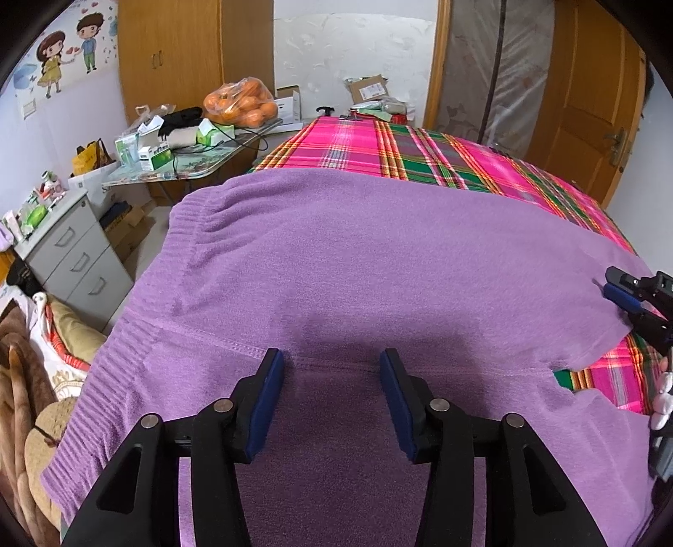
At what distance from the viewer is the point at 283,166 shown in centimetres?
27.5

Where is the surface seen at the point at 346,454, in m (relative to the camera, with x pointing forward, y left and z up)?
(0.092, -0.005, -0.068)

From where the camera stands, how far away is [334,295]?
5.56 inches

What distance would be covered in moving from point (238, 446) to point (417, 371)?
86 mm

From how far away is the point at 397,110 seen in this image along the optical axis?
1094 mm

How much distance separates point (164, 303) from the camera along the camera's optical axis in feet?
0.43

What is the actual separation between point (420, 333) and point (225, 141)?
88.7 centimetres

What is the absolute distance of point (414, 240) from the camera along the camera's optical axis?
0.581ft

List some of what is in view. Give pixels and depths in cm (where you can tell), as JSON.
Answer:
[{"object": "purple fleece garment", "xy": [379, 261], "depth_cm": 16.0}, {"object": "wooden door", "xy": [589, 93]}]

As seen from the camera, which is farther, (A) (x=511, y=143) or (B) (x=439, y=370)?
(A) (x=511, y=143)

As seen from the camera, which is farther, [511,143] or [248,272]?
[511,143]

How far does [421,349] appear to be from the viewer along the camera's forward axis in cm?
12.3

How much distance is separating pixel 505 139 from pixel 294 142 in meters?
1.87

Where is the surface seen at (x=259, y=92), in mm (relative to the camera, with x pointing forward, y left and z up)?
(773, 296, 772)

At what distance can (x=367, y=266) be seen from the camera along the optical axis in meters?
0.16

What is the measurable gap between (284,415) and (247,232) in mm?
125

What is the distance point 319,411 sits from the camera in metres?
0.10

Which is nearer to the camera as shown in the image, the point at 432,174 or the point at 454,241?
the point at 454,241
